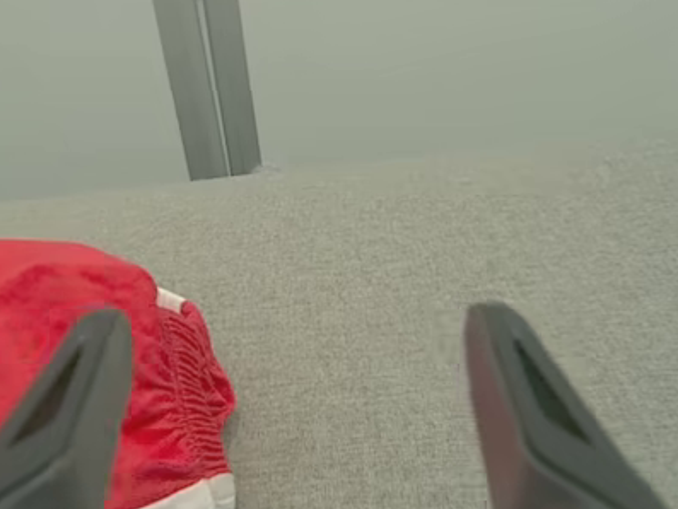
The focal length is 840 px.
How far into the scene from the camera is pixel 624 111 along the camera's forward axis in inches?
29.08

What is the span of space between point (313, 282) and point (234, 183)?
0.401 ft

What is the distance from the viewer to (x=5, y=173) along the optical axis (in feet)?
2.388

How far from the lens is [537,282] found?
34.3 centimetres

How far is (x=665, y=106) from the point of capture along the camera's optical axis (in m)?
0.738

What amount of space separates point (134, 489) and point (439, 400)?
0.117 m

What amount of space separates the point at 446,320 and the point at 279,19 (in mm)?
432

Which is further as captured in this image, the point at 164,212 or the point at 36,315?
the point at 164,212

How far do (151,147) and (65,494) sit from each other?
0.667 metres

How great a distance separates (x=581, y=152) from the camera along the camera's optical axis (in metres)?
0.453

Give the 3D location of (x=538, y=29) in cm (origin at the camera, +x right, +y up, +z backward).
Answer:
(16.1, 18.3, -70.3)

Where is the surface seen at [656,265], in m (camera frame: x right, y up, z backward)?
(0.128, -0.005, -0.353)

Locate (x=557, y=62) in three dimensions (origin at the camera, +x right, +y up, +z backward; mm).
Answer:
(180, 159, -716)

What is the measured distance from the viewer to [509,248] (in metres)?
0.370

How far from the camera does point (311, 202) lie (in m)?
0.425

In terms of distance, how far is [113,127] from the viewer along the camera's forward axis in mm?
714

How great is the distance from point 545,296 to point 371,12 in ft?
1.364

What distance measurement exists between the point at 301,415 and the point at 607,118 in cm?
54.7

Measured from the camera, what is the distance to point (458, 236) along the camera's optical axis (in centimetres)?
38.1
